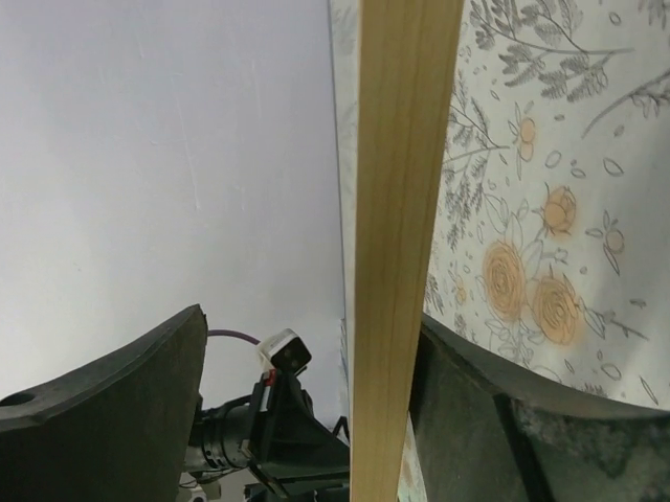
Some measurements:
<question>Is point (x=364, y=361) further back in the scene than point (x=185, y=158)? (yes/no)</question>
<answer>No</answer>
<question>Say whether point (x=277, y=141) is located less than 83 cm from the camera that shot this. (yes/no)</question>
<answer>Yes</answer>
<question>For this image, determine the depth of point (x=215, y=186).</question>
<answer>About 62.6 cm</answer>
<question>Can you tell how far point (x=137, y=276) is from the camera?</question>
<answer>About 68.1 cm</answer>
